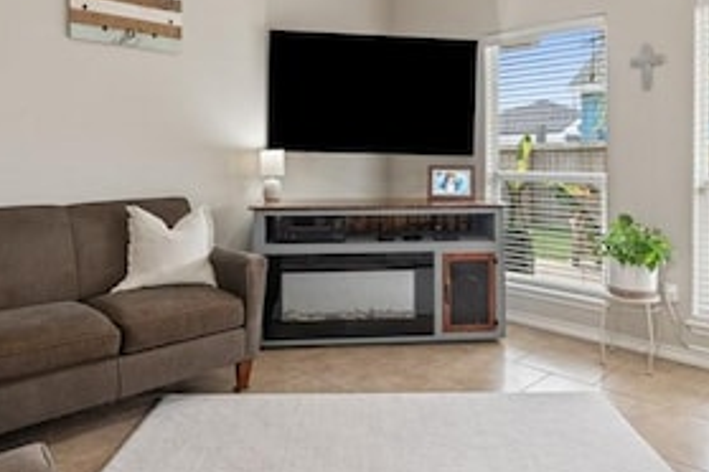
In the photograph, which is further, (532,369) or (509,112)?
(509,112)

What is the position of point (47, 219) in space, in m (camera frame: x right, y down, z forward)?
(-1.46, -0.10, 3.05)

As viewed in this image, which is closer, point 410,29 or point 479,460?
point 479,460

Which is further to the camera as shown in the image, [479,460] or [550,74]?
[550,74]

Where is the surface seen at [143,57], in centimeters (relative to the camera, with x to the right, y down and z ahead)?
(-120, -106, 352)

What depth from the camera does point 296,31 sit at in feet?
13.3

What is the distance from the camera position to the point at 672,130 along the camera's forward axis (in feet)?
10.9

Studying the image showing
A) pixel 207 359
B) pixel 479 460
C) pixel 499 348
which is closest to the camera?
pixel 479 460

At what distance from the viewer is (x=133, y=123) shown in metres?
3.53

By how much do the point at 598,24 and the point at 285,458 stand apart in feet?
9.89

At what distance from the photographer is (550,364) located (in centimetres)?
346

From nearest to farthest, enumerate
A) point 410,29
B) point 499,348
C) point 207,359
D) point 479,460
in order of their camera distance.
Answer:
point 479,460 → point 207,359 → point 499,348 → point 410,29

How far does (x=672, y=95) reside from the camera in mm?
3283

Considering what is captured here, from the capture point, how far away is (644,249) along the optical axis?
10.4ft

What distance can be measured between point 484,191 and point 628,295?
1454 mm

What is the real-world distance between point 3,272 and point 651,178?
11.0 ft

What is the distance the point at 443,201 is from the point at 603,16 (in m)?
1.51

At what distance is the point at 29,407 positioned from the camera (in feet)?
8.09

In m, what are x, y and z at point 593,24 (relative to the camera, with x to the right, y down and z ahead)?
(1.50, -1.34, 3.63)

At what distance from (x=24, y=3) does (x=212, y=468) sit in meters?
2.42

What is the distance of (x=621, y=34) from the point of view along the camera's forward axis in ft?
11.3

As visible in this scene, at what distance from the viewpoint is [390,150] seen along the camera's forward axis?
4.07 m

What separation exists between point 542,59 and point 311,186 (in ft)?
6.10
